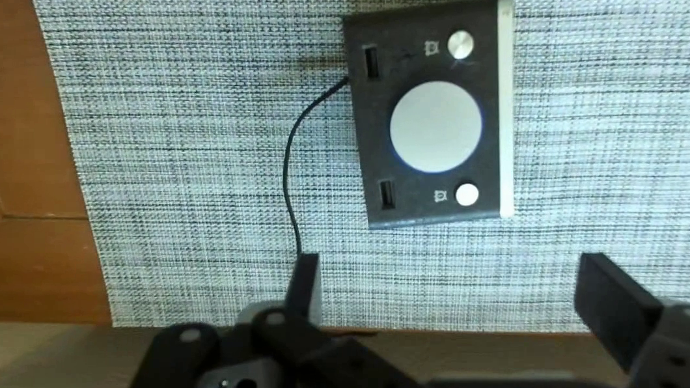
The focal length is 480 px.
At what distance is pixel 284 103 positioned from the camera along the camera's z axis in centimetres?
26.8

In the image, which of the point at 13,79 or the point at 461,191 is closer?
the point at 461,191

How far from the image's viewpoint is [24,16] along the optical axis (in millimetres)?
266

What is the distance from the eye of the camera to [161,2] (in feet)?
0.834

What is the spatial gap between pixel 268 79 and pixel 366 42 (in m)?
0.086

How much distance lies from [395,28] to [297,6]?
7.9 cm

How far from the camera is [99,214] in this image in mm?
303

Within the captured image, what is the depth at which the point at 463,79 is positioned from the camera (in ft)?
0.634

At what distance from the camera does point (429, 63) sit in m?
0.193

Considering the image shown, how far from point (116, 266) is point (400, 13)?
0.798 feet

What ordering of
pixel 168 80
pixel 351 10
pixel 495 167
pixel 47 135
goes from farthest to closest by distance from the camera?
pixel 47 135, pixel 168 80, pixel 351 10, pixel 495 167

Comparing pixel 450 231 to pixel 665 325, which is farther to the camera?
pixel 450 231

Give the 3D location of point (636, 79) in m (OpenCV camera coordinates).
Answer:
(0.155, -0.061, 0.251)

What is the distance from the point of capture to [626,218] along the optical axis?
280mm

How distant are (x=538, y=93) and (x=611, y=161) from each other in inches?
2.36

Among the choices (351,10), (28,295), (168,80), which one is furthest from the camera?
(28,295)

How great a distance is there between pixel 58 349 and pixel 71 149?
199mm

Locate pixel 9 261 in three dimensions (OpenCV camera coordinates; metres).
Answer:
(-0.225, 0.045, 0.326)

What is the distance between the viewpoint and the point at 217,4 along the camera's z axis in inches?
9.94

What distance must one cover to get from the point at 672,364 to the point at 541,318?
0.775 feet

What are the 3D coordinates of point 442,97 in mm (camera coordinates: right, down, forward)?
(39, -39, 193)

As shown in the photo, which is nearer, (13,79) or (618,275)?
(618,275)

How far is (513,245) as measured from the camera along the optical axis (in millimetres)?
291
